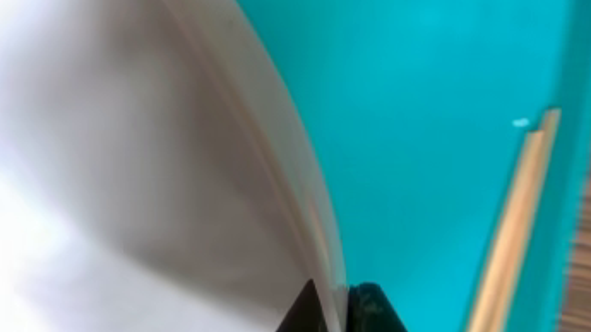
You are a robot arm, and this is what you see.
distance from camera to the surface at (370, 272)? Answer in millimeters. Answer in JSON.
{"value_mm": 255}

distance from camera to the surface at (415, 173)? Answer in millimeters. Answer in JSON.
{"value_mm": 249}

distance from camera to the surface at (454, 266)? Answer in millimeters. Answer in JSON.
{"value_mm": 256}

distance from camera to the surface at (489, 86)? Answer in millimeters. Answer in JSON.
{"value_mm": 244}

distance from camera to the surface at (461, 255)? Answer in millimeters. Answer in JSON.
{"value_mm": 255}

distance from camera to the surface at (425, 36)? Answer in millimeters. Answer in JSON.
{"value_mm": 239}

